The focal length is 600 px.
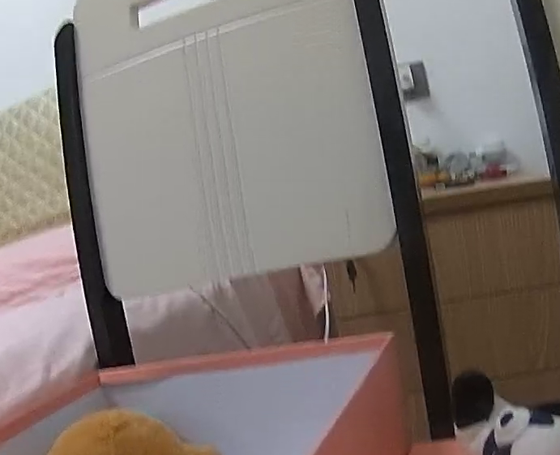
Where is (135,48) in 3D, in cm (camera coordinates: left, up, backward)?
(14.6, 18.3, -58.1)

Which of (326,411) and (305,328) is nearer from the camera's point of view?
(326,411)

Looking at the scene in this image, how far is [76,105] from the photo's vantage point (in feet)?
1.979

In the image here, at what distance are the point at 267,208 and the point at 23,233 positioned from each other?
1.199 meters

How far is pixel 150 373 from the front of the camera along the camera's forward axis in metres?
0.547

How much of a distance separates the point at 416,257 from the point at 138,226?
26.5 cm

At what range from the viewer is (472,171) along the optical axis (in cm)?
125.4

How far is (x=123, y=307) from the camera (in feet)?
2.197

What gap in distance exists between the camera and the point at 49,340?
1.911 feet

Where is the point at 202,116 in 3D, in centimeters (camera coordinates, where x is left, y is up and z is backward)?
(7.3, 10.4, -55.3)

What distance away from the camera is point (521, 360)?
0.918 m

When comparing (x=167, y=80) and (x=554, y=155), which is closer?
(x=554, y=155)

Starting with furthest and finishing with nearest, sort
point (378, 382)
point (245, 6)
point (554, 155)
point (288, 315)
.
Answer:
point (288, 315)
point (245, 6)
point (554, 155)
point (378, 382)

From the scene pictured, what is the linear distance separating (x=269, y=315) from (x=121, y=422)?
2.081 feet

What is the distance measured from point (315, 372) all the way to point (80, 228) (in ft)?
0.930

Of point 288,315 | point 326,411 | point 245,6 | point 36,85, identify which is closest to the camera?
point 326,411

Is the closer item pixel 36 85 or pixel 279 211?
pixel 279 211

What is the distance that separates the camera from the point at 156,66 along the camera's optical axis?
0.571 m

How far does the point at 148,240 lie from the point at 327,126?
7.89 inches

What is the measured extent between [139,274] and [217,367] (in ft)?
0.414

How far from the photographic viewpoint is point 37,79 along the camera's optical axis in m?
1.595

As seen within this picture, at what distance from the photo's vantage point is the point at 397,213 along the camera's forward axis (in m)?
0.488

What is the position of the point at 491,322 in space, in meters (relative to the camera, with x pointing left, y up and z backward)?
(-0.340, -0.147, -0.924)
